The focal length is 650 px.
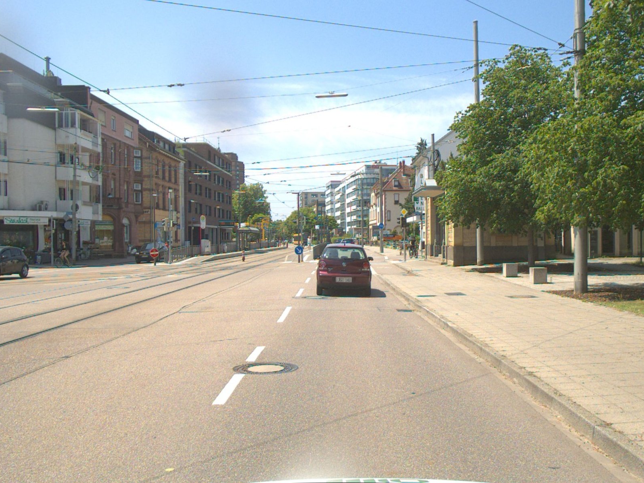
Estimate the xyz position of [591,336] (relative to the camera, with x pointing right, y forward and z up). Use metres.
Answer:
(3.89, 9.29, -1.31)

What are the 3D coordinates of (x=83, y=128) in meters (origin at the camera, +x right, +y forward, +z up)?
(-21.10, 58.14, 9.56)

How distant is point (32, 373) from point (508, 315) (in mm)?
8369

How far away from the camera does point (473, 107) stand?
28961mm

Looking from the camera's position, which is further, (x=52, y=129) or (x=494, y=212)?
(x=52, y=129)

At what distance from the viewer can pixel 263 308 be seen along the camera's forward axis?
50.3 ft

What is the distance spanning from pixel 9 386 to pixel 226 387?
8.21ft

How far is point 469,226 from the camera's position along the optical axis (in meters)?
29.4

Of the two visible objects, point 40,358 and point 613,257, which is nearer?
point 40,358

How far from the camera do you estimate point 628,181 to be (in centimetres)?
1590

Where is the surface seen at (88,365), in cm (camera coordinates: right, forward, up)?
(-301, 850, -153)

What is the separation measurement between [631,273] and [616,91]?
10.0 m

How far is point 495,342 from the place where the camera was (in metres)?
9.30

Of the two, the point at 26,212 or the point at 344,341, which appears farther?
the point at 26,212

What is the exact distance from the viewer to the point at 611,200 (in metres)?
15.3

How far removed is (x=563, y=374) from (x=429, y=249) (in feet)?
124

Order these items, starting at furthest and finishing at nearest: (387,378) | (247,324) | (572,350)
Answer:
(247,324), (572,350), (387,378)

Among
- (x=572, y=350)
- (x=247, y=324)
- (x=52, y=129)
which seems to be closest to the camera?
(x=572, y=350)

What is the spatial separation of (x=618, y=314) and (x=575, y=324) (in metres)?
1.71

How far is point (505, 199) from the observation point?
26531mm

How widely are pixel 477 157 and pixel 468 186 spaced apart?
133 cm

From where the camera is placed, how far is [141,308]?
15.9 metres

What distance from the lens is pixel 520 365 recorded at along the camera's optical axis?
25.2ft
